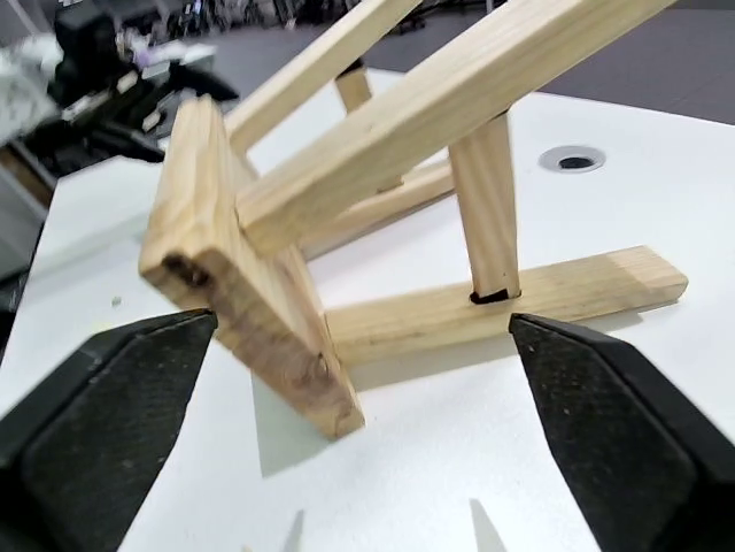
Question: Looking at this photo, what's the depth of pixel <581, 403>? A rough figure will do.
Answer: Its depth is about 0.07 metres.

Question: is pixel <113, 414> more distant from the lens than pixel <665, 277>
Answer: No.

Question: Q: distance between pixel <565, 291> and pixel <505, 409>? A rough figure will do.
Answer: Close to 0.08 metres.

